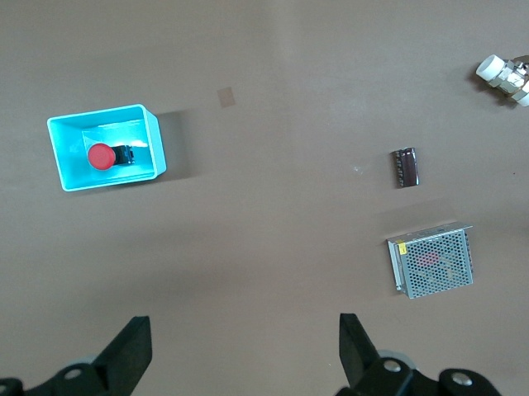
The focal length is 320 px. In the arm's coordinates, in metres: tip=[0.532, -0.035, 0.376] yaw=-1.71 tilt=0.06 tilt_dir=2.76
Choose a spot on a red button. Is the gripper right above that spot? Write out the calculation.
Red button: pixel (100, 156)
Going straight down, the gripper lands at: (264, 204)
Offset right in the image ~ -0.231 m
Offset up in the image ~ 0.088 m
Image right, in the arm's axes = (cos(yaw), sin(yaw)) = (cos(-1.71), sin(-1.71)) = (-0.139, -0.990)
Image up, in the arm's axes = (-sin(yaw), cos(yaw)) = (0.990, -0.139)
Move = offset right * image right + offset up * image up = -0.231 * (-0.139, -0.990) + 0.088 * (0.990, -0.139) = (0.119, 0.216) m
Goal = tip + move = (0.532, -0.035) + (0.119, 0.216) = (0.651, 0.181) m
Length of the move = sqrt(0.119**2 + 0.216**2) = 0.247 m
Lined up (within 0.02 m)? 0.247 >= 0.02, so no
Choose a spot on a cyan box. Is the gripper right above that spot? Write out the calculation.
Cyan box: pixel (63, 161)
Going straight down, the gripper lands at: (264, 204)
Offset right in the image ~ -0.297 m
Offset up in the image ~ 0.082 m
Image right, in the arm's axes = (cos(yaw), sin(yaw)) = (cos(-1.71), sin(-1.71)) = (-0.139, -0.990)
Image up, in the arm's axes = (-sin(yaw), cos(yaw)) = (0.990, -0.139)
Move = offset right * image right + offset up * image up = -0.297 * (-0.139, -0.990) + 0.082 * (0.990, -0.139) = (0.122, 0.283) m
Goal = tip + move = (0.532, -0.035) + (0.122, 0.283) = (0.654, 0.248) m
Length of the move = sqrt(0.122**2 + 0.283**2) = 0.308 m
Lined up (within 0.02 m)? 0.308 >= 0.02, so no
